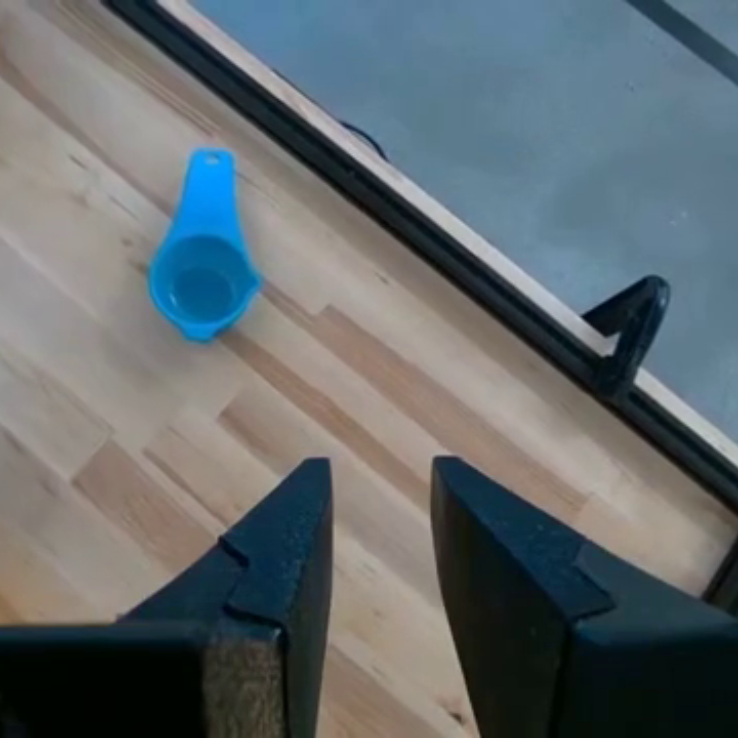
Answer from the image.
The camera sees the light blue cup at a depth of 44.0 centimetres.
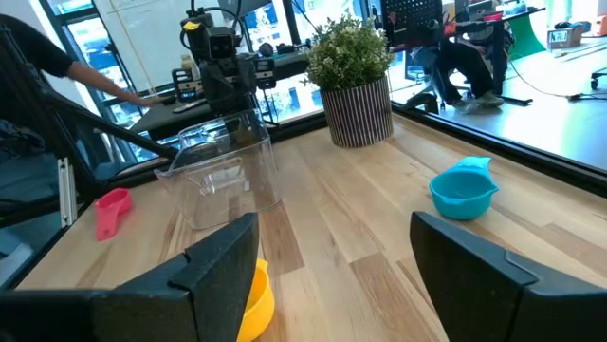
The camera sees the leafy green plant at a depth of 52.3 centimetres.
